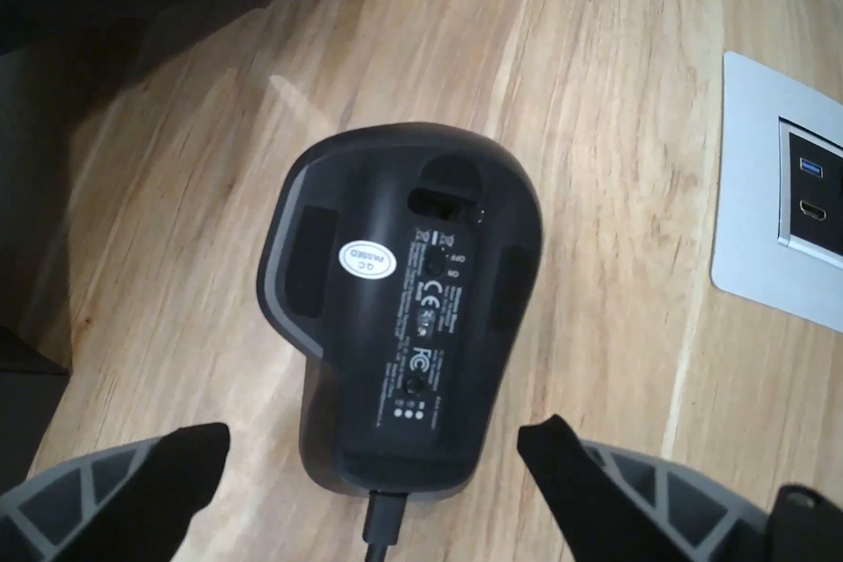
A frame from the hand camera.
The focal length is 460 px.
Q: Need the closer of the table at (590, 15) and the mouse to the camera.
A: mouse
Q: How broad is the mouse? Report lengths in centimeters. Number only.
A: 7.8
